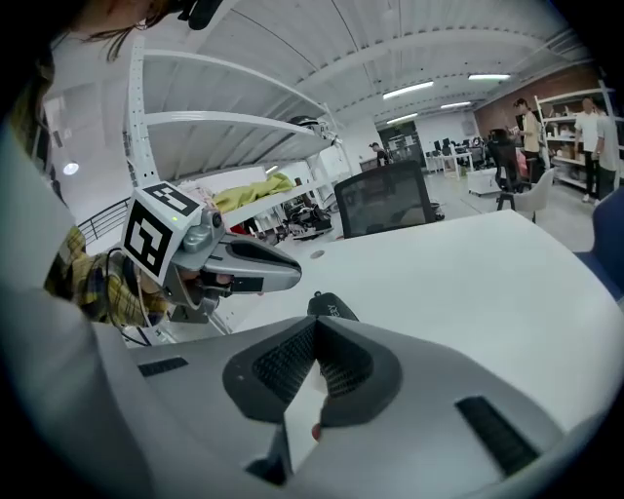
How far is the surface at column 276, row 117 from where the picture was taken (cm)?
123.0

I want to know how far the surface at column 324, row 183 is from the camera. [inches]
41.5

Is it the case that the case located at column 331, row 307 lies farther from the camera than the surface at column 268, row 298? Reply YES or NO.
NO

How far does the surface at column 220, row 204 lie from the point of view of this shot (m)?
0.637

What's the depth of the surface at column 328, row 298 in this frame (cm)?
24.8

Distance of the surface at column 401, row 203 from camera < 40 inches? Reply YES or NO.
YES

